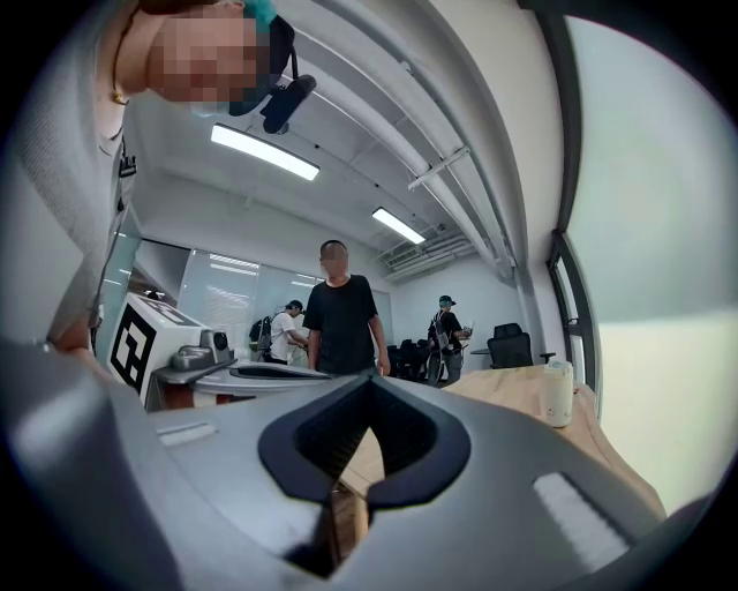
From the camera's point of view, is pixel [353, 349] more than 2 metres away? Answer in JSON. -> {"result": false}
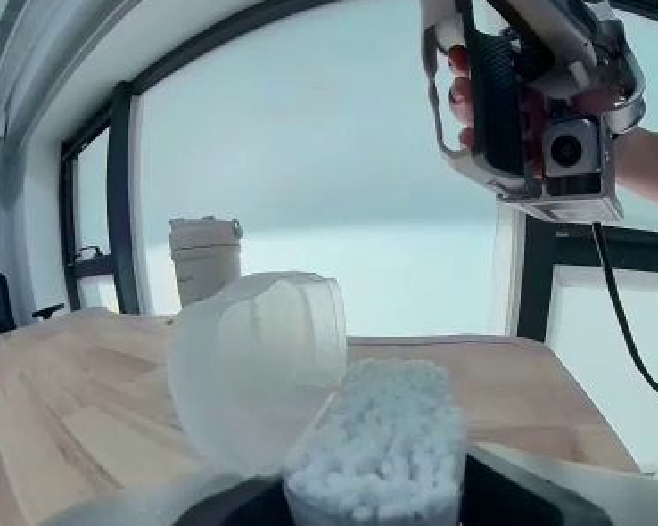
From the camera's point of view, is pixel [564, 298] more than 0.3 metres away? Answer in JSON. -> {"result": true}
